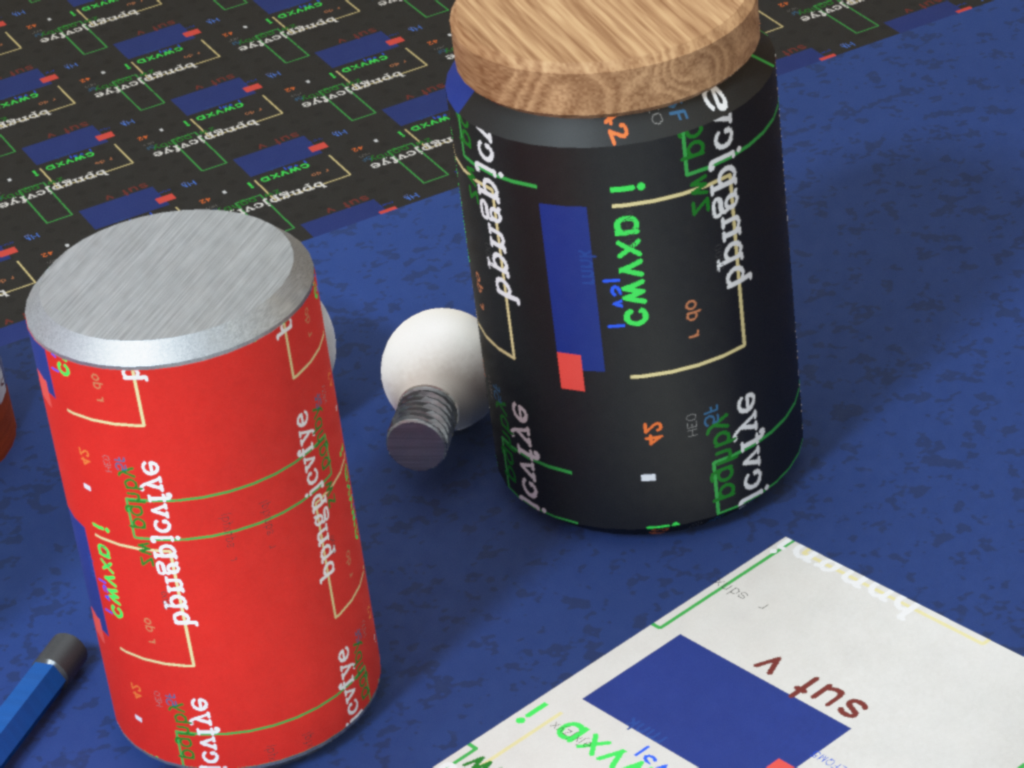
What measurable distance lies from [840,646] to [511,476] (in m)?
0.107

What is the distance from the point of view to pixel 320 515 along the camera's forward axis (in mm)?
727

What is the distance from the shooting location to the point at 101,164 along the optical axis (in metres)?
2.947

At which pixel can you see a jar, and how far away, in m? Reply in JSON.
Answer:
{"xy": [628, 254], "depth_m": 0.766}

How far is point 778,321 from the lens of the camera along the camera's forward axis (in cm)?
80.1

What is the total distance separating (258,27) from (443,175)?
1.310 ft

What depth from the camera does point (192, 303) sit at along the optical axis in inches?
27.56

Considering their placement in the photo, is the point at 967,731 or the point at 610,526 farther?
the point at 610,526

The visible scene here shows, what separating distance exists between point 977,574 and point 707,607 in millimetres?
68

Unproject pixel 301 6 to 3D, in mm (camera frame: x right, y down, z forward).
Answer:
(-213, -382, 3191)

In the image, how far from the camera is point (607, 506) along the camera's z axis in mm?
808

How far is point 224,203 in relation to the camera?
9.367ft

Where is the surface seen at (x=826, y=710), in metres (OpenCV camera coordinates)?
(0.075, 0.077, 0.748)

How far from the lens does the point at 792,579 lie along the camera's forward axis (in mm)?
794

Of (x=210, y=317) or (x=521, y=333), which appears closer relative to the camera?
(x=210, y=317)

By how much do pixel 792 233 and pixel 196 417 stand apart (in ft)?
0.964

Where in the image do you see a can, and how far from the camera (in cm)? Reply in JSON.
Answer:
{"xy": [208, 486], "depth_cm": 70.5}

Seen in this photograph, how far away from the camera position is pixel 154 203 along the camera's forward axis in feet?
9.417

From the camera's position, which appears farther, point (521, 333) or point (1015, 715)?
point (521, 333)
